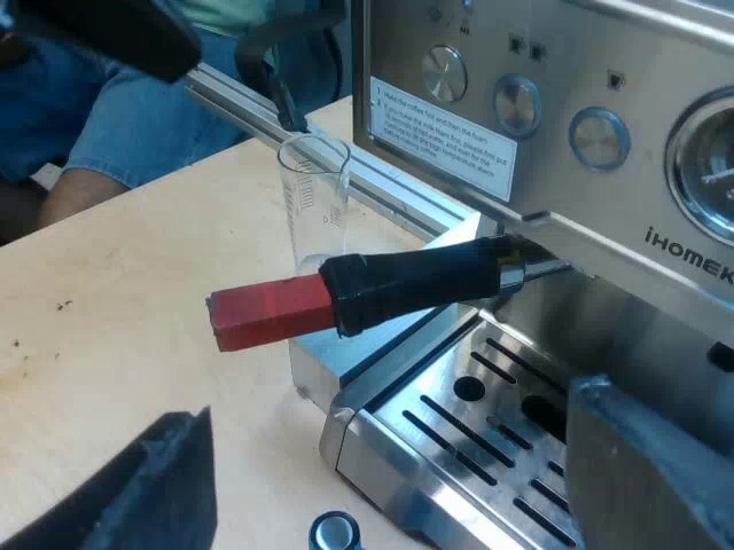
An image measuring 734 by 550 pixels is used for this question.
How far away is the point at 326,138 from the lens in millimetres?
524

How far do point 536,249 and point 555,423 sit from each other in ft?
0.473

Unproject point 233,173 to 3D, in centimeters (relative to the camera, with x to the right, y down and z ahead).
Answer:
(-14.1, -11.2, 68.6)

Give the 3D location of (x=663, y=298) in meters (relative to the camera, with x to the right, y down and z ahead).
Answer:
(0.092, 0.003, 0.226)

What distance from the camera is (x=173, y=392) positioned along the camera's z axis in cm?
48.8

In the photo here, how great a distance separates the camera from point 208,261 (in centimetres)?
58.9

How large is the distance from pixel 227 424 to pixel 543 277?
0.226m

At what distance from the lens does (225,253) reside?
596 mm

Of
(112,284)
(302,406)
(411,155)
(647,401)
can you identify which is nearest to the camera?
(411,155)

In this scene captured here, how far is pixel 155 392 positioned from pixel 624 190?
0.369 metres

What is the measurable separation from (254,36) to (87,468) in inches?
29.07

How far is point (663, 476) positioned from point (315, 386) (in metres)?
0.393

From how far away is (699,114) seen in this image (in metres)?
0.188

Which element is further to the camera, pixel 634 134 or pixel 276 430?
pixel 276 430

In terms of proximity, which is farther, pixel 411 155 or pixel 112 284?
pixel 112 284

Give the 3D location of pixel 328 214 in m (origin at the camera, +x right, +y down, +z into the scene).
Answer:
(-0.037, -0.055, 0.524)

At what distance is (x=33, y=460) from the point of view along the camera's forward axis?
0.446m

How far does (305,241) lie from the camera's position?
0.542 m

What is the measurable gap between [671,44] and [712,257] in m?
0.063

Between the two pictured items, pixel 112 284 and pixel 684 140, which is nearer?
pixel 684 140

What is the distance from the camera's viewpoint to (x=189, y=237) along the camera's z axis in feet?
2.006

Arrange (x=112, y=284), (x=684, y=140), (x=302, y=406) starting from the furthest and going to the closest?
(x=112, y=284), (x=302, y=406), (x=684, y=140)

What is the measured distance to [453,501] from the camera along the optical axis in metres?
0.369
